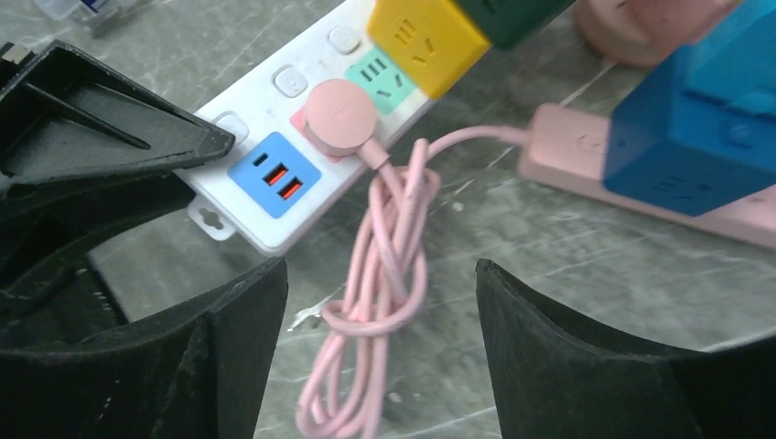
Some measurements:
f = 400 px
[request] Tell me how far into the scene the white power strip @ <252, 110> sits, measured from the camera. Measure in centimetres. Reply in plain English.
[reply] The camera sees the white power strip @ <252, 110> at a depth of 20.1 centimeters.
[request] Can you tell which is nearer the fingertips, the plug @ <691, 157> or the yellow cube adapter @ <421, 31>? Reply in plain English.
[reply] Of the plug @ <691, 157> and the yellow cube adapter @ <421, 31>, the one with less distance to the fingertips is the yellow cube adapter.
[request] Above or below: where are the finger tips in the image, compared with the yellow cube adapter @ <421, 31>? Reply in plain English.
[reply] The finger tips appear below the yellow cube adapter @ <421, 31> in the image.
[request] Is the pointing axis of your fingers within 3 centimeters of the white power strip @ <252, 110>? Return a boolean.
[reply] False
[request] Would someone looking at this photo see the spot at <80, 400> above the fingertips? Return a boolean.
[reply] False.
